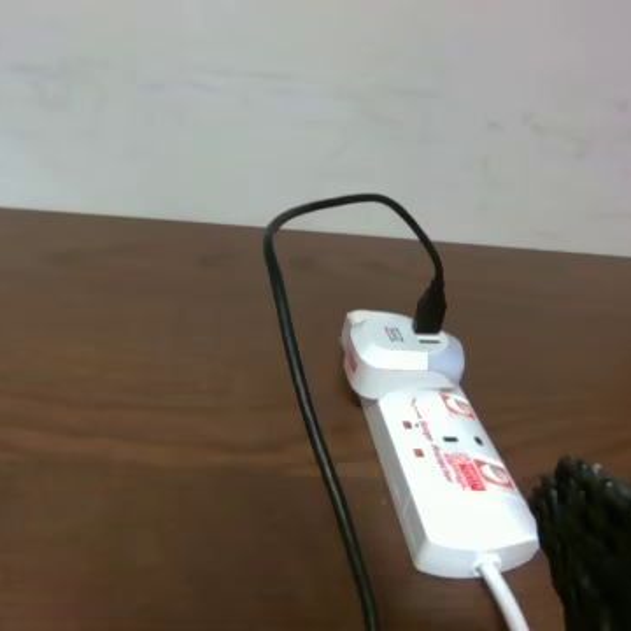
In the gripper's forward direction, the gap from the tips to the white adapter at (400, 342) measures 245 millimetres.
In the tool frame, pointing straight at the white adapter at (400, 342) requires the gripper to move down.
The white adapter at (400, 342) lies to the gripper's right.
